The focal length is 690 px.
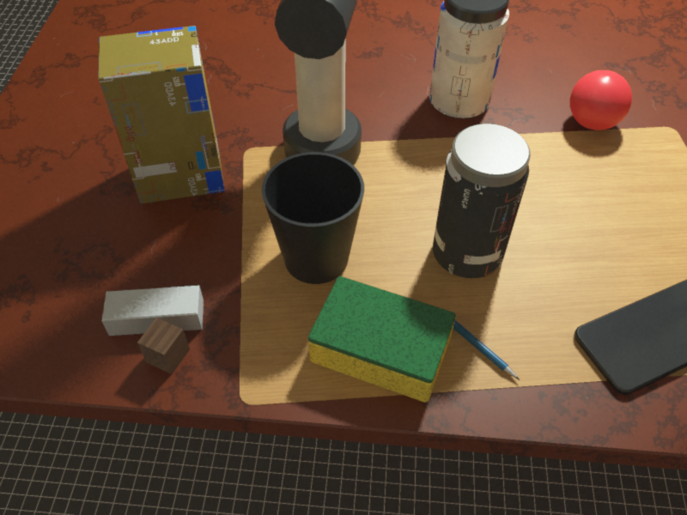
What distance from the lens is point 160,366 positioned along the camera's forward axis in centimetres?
60.4

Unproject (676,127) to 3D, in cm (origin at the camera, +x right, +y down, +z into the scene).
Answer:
(39.1, -15.3, 80.9)

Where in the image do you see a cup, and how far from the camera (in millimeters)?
[313, 202], 671 millimeters

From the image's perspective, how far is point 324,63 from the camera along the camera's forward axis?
66.1cm

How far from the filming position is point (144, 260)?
68.4 centimetres

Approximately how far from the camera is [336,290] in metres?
0.611

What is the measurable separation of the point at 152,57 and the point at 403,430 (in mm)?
397

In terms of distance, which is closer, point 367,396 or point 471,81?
point 367,396

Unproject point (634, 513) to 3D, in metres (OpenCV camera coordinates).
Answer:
(0.514, 0.453, 1.217)

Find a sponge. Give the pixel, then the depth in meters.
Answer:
(381, 337), 0.581 meters

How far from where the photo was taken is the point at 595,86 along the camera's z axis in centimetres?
75.8

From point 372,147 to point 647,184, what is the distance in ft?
0.997

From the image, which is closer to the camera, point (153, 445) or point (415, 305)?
point (415, 305)

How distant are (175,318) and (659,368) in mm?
429

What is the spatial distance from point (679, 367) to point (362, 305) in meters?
0.283

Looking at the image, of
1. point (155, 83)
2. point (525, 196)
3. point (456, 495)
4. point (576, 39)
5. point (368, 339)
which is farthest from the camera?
point (456, 495)

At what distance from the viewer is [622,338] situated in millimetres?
619

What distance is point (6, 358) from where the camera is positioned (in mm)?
615

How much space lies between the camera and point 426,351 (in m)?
0.573
